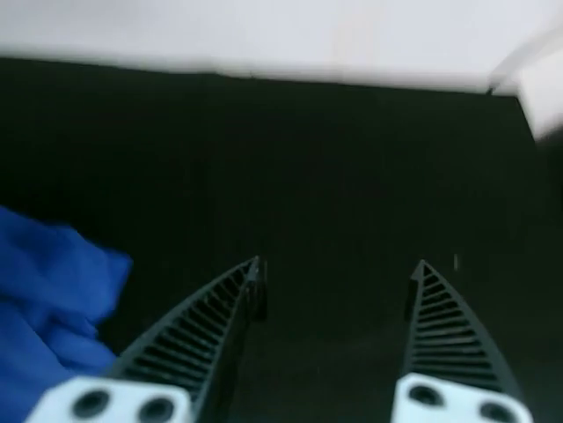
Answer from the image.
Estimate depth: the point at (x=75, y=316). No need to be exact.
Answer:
approx. 32 cm
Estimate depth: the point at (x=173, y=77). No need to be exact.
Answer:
approx. 42 cm
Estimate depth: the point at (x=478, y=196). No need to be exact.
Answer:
approx. 44 cm
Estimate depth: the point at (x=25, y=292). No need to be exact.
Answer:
approx. 31 cm
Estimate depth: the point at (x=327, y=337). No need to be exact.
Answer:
approx. 35 cm
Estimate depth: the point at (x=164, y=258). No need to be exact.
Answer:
approx. 35 cm
